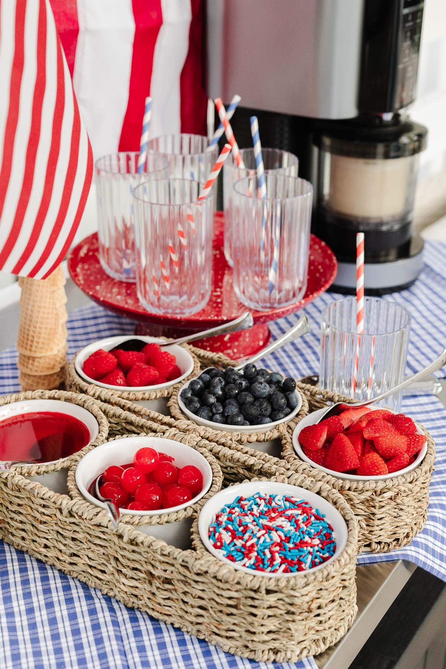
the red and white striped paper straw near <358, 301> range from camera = 114.9cm.
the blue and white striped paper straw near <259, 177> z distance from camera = 126.7cm.
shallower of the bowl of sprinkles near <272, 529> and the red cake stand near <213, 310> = The bowl of sprinkles.
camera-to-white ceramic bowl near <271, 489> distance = 96.4cm.
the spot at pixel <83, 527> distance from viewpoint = 93.7cm.
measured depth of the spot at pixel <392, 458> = 99.9cm.
